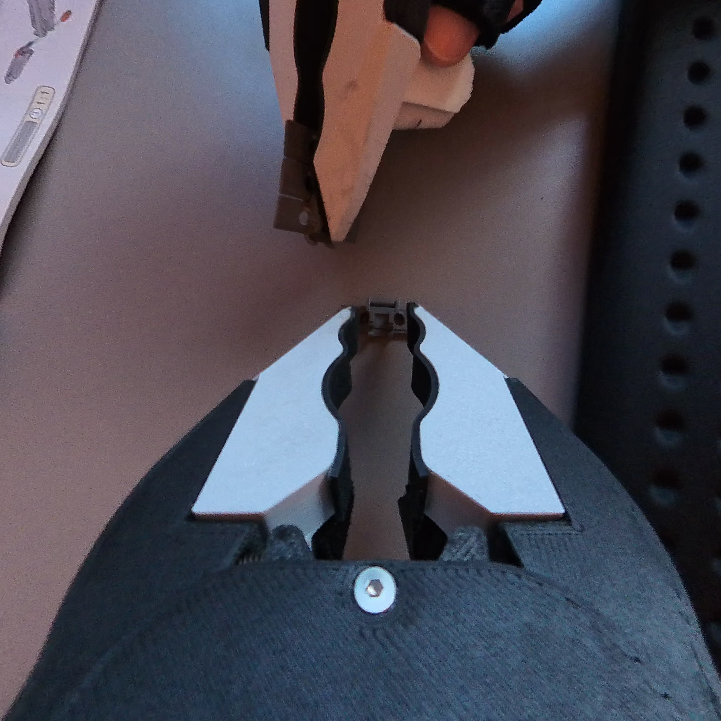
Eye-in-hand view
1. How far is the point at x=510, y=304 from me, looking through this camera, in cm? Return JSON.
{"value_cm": 15.8}
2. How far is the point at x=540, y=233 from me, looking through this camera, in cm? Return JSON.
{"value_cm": 15.9}
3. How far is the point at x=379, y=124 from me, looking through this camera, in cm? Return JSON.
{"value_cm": 10.6}
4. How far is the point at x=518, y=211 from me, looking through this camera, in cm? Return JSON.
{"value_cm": 16.0}
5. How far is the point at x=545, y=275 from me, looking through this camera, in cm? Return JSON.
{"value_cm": 15.7}
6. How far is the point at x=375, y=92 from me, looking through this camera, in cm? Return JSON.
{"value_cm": 9.8}
